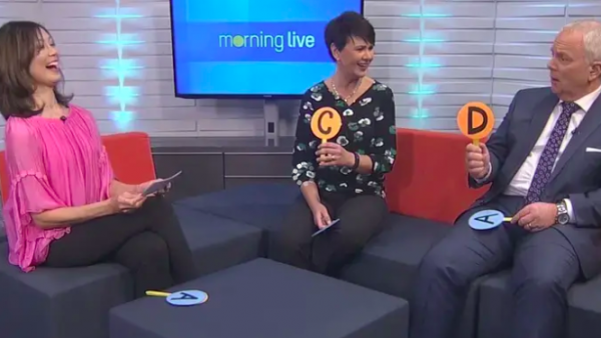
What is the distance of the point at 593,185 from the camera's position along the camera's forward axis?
7.22 ft

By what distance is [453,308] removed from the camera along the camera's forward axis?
2.17 meters

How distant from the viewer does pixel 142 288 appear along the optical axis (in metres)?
2.22

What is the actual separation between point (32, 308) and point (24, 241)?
0.23 meters

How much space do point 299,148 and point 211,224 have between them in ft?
1.66

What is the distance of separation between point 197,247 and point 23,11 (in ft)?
6.03

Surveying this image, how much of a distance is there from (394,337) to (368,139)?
0.92 metres

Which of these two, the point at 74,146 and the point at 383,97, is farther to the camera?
the point at 383,97

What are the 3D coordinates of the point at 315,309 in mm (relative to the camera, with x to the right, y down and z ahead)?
(41, 397, 1895)

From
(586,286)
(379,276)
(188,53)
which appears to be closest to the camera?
(586,286)

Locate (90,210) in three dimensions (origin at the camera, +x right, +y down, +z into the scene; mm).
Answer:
(-678, 134, 2170)

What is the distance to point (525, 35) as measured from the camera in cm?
336

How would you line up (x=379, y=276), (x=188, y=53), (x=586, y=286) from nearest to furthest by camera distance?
(x=586, y=286), (x=379, y=276), (x=188, y=53)

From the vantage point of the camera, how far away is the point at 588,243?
210 centimetres

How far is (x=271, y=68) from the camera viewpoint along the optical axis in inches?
135

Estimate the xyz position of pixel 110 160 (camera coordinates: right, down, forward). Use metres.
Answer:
(-0.81, -0.04, 2.88)

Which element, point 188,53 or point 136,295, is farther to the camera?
point 188,53

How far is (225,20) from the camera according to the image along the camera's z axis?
3.40 m

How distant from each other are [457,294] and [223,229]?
3.32ft

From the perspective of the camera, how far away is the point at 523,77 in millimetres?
3410

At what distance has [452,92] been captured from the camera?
3592 mm

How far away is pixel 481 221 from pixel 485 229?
0.17ft

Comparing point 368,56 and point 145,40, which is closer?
point 368,56
